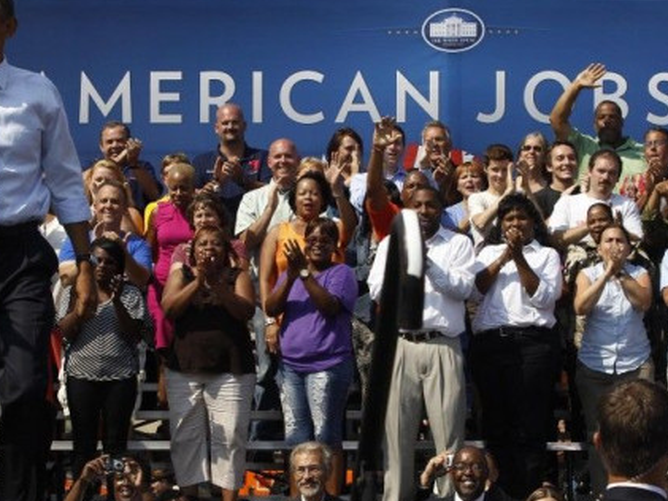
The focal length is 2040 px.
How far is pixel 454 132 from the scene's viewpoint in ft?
46.2

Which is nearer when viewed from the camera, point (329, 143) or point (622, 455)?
point (622, 455)

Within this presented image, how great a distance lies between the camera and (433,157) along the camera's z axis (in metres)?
13.7

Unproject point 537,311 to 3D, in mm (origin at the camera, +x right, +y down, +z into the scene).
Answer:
(1258, 379, 12645)

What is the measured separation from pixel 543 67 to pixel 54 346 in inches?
153

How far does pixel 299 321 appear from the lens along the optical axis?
12.4 metres

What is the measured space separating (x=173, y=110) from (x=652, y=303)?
142 inches

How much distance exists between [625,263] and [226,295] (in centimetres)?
259

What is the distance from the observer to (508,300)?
41.6 feet

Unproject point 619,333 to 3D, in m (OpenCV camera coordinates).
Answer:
(1.79, 0.52, 12.79)

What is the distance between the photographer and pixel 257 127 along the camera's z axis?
46.5 feet

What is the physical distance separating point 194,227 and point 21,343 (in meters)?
5.23

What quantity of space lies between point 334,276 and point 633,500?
685 cm

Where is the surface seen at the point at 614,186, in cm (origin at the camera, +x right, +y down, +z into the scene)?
(182, -42, 1324)

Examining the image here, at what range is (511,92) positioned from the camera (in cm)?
1414

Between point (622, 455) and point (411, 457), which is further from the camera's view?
point (411, 457)

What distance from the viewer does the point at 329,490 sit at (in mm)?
12090

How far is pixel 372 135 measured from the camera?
14150 mm

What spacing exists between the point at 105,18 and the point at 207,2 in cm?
72

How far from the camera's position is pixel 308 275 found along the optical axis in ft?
41.0
